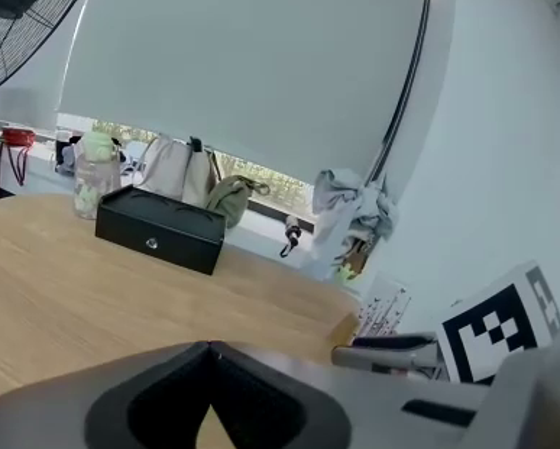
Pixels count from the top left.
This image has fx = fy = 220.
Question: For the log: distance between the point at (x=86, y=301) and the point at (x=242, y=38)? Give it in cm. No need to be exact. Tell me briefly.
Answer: A string stretched from the point at (x=86, y=301) to the point at (x=242, y=38) would measure 116 centimetres.

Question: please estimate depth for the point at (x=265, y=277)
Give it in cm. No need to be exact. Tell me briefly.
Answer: In this image, the depth of the point at (x=265, y=277) is roughly 47 centimetres.

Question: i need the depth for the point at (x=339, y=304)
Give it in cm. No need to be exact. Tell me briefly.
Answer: The point at (x=339, y=304) sits 50 centimetres from the camera.

